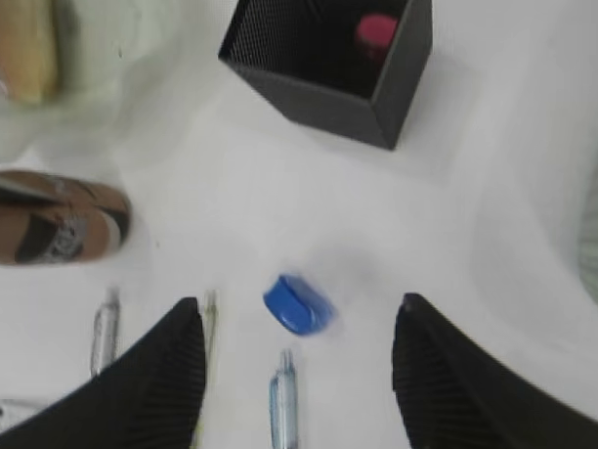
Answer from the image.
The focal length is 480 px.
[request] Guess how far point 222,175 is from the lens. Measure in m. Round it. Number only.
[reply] 0.32
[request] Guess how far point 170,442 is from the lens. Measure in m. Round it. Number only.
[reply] 0.09
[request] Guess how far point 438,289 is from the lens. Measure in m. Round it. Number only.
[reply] 0.28
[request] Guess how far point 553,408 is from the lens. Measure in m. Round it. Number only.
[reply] 0.07
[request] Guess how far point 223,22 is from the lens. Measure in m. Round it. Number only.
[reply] 0.33
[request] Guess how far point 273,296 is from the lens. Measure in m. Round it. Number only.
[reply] 0.27
